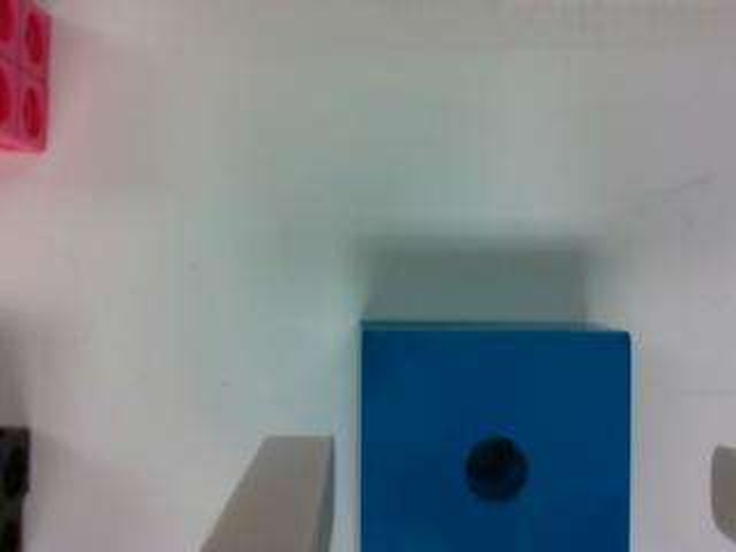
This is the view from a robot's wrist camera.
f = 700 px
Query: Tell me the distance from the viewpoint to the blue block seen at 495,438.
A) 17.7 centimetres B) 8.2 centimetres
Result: A)
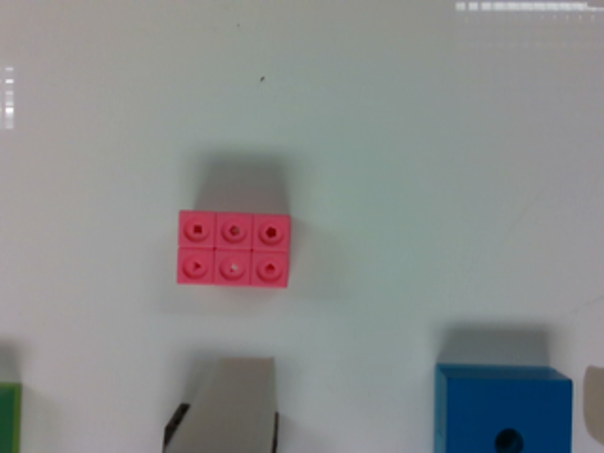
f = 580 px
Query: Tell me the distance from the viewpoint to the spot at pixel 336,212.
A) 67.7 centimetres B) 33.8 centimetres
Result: B)
